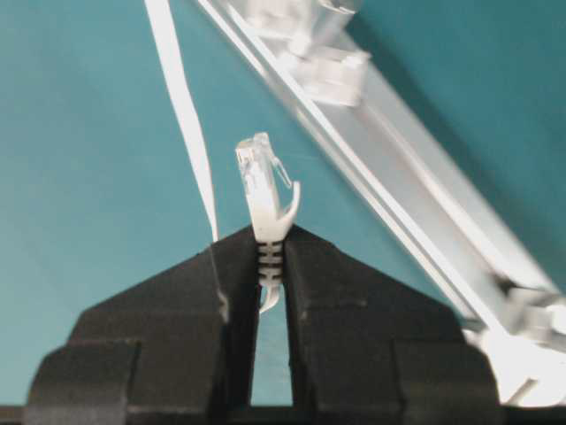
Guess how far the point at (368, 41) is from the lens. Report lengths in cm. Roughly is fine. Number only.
26
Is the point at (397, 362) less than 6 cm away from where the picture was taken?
no
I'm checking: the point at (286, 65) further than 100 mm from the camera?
yes
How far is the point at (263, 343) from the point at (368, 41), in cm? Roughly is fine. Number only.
14
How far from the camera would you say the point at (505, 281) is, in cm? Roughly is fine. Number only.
24
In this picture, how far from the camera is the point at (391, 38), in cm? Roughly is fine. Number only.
26
